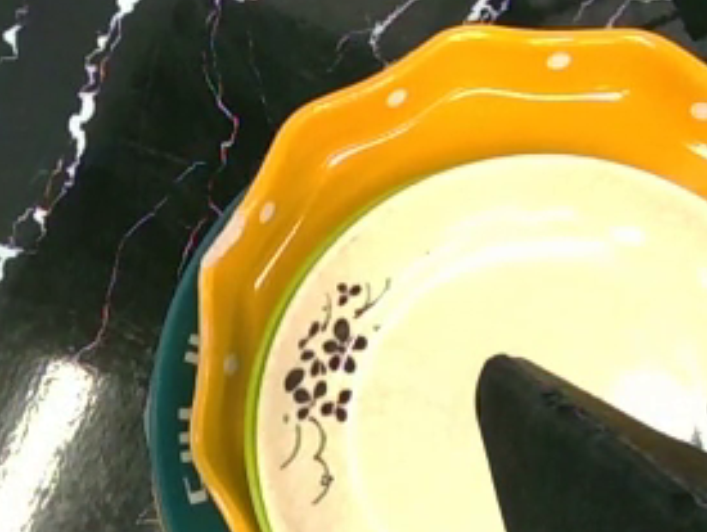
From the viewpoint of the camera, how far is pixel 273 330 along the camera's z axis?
27.2 cm

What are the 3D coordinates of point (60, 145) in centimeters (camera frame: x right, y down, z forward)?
(-11.0, -4.6, 36.6)

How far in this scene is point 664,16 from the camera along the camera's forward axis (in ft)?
1.323

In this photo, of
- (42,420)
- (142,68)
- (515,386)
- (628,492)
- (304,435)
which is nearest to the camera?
(628,492)

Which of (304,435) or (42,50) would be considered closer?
(304,435)

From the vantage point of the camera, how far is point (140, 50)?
14.79 inches

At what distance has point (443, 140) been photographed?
0.298 m

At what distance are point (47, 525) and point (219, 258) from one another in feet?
0.442

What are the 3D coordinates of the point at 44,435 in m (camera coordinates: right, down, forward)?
(-0.111, 0.061, 0.349)

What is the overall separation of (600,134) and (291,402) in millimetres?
118

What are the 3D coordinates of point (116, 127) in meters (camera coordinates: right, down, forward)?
(-0.089, -0.052, 0.370)

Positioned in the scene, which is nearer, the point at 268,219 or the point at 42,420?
the point at 268,219

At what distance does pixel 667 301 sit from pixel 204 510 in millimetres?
139

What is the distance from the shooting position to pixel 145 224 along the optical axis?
365mm

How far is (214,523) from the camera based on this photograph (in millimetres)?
284

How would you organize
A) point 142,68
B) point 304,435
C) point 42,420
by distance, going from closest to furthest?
point 304,435
point 42,420
point 142,68

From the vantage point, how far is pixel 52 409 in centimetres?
35.1

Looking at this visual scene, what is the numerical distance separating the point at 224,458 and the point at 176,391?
2.7 cm

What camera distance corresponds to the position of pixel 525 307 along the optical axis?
0.286 meters

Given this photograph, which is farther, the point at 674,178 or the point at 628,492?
the point at 674,178

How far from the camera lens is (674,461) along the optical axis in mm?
107

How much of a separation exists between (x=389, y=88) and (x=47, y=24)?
0.521ft
